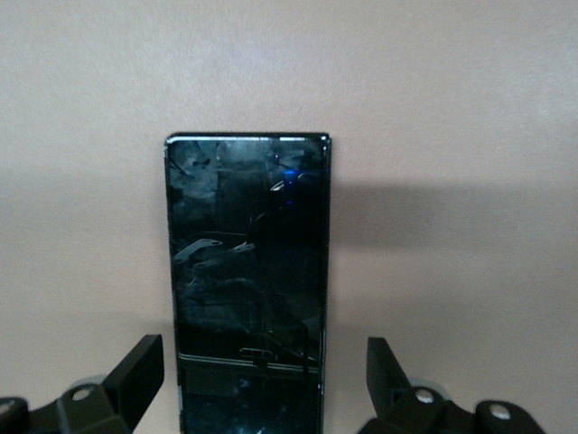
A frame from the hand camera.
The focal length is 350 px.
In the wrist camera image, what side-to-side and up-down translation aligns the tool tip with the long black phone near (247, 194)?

The sideways and vertical offset from the gripper's axis to the long black phone is 8 millimetres left and 71 millimetres up.

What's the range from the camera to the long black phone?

Measured from the camera, the long black phone is 153 millimetres away.

